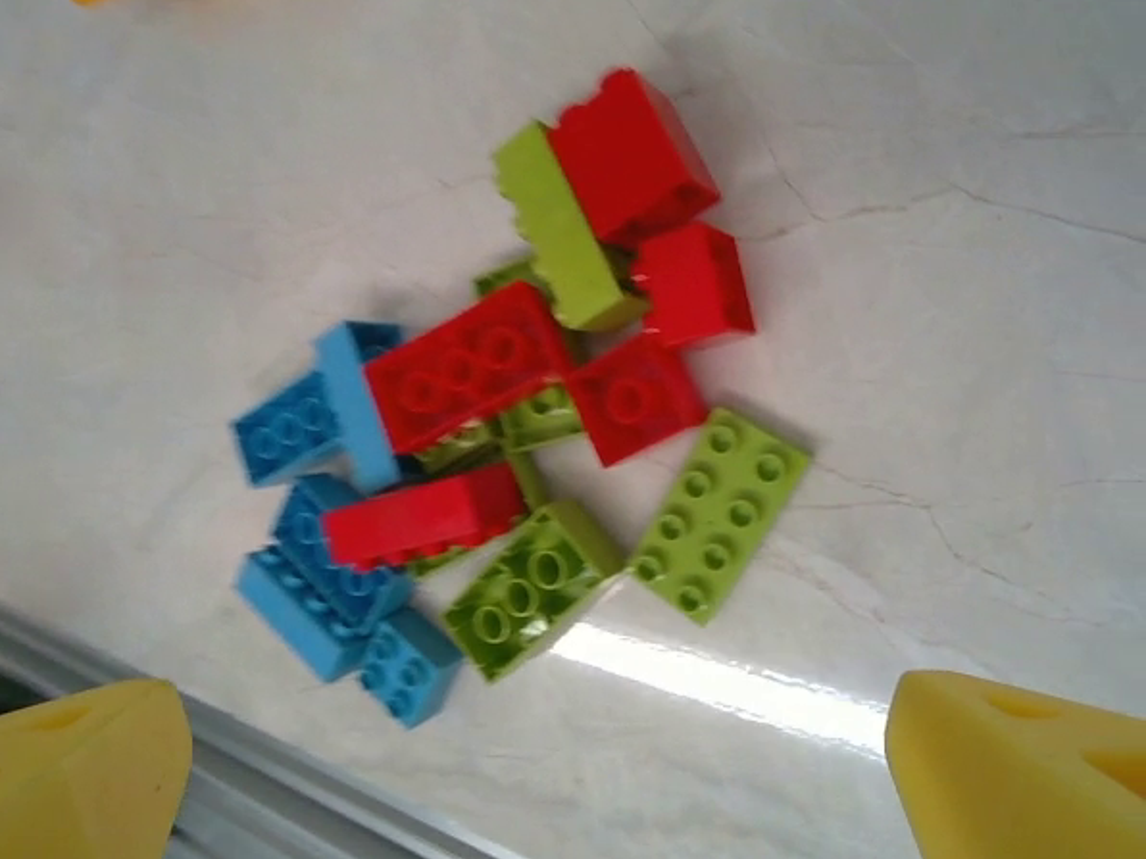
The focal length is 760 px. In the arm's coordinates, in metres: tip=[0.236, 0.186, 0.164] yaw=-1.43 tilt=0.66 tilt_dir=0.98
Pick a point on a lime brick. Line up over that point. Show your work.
Lime brick: at (733, 487)
Where the gripper would land: (792, 527)
Error right in the image ≈ -0.015 m
Error up in the image ≈ 0.013 m
Image right, in the arm's axes = (cos(yaw), sin(yaw)) = (cos(-1.43), sin(-1.43)) = (0.140, -0.990)
Image up, in the arm's axes = (-sin(yaw), cos(yaw)) = (0.990, 0.140)
Move = error right * image right + error up * image up = -0.015 * (0.140, -0.990) + 0.013 * (0.990, 0.140) = (0.011, 0.017) m
New position = tip + move = (0.236, 0.186) + (0.011, 0.017) = (0.247, 0.203) m
Distance to move = sqrt(0.011^2 + 0.017^2) = 0.02025 m
Already lined up (within 0.02 m)? 0.02025 >= 0.02, so no
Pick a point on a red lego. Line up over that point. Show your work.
Red lego: at (635, 394)
Where the gripper would land: (792, 527)
Error right in the image ≈ -0.042 m
Error up in the image ≈ 0.041 m
Image right, in the arm's axes = (cos(yaw), sin(yaw)) = (cos(-1.43), sin(-1.43)) = (0.140, -0.990)
Image up, in the arm's axes = (-sin(yaw), cos(yaw)) = (0.990, 0.140)
Move = error right * image right + error up * image up = -0.042 * (0.140, -0.990) + 0.041 * (0.990, 0.140) = (0.035, 0.047) m
New position = tip + move = (0.236, 0.186) + (0.035, 0.047) = (0.271, 0.233) m
Distance to move = sqrt(0.035^2 + 0.047^2) = 0.059 m
Already lined up (within 0.02 m)? 0.059 >= 0.02, so no
